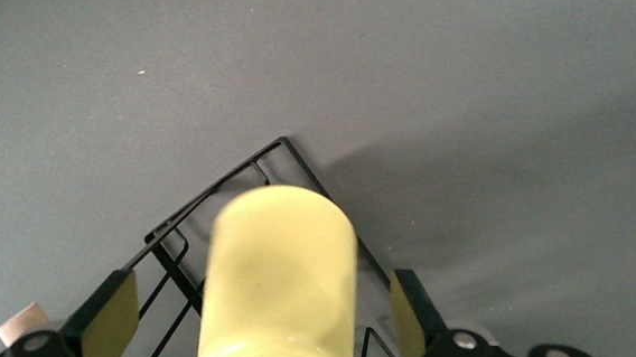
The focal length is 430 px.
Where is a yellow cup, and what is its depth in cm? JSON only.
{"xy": [274, 298], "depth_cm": 16.4}
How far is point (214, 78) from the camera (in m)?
0.298
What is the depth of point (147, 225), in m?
0.328
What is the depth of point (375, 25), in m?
0.272
